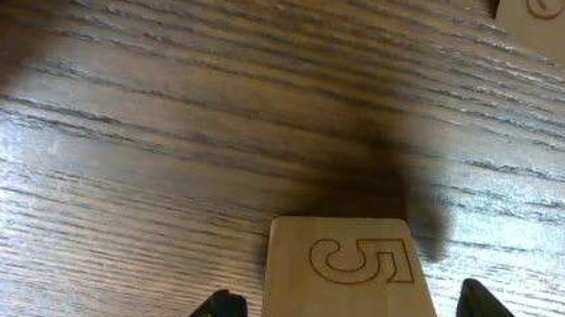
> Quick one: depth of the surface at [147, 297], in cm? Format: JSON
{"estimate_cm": 11.1}
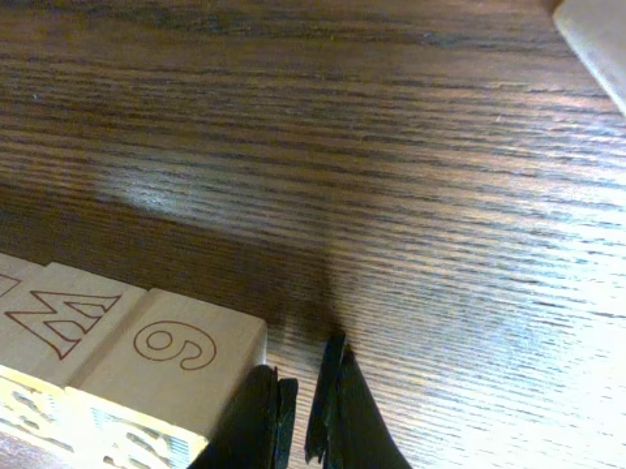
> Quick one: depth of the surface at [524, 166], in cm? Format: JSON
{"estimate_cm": 6.6}
